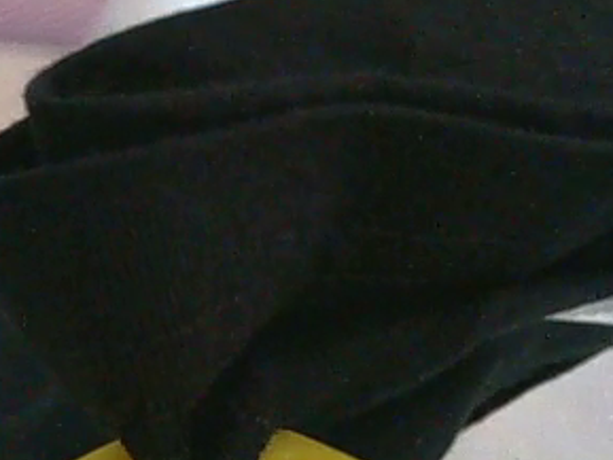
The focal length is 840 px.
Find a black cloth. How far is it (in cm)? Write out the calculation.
Location: (238, 282)
Edges: (108, 41), (271, 431)
Size in the image = √((271 − 108)² + (431 − 41)²) = 423 px
Real size ≈ 4.2 cm
Depth = focal length × real size / size in the image = 840 × 4.2 / 423 = 8.3 cm
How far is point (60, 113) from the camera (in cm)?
7.6
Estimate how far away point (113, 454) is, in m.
0.083
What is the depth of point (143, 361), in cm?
7.3
